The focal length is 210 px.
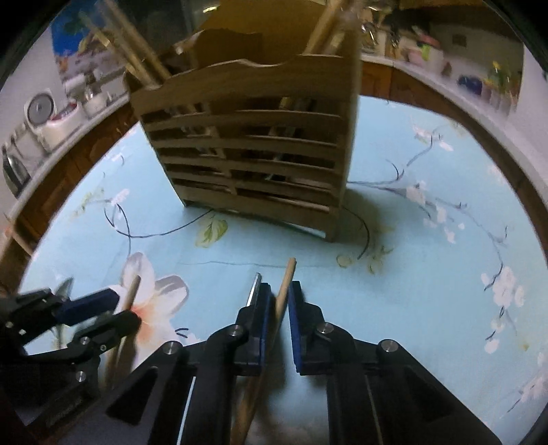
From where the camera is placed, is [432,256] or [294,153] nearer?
[294,153]

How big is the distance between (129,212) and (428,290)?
282 mm

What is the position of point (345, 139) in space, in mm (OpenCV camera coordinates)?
(31, -44, 87)

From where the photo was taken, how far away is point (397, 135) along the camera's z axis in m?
0.23

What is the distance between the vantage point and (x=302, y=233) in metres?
0.15

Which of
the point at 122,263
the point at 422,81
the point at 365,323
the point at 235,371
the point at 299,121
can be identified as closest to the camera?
the point at 235,371

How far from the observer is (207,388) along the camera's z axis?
0.154 ft

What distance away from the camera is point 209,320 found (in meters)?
0.12

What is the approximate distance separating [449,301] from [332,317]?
8.6 cm

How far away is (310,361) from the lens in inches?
2.49

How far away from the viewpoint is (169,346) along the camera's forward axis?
0.06m

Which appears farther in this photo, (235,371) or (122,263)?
(122,263)

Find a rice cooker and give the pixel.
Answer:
(45, 113)

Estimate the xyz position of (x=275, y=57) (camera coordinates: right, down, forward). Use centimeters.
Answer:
(-0.2, -11.7, 10.2)

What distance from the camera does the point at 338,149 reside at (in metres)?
0.09

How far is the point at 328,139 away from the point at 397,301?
0.10 m

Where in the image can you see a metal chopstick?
[254, 288]

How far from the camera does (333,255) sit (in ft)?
0.45

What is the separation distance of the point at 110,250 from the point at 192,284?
4.41 inches

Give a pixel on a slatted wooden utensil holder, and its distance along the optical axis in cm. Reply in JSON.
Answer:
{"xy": [246, 147], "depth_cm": 11.0}
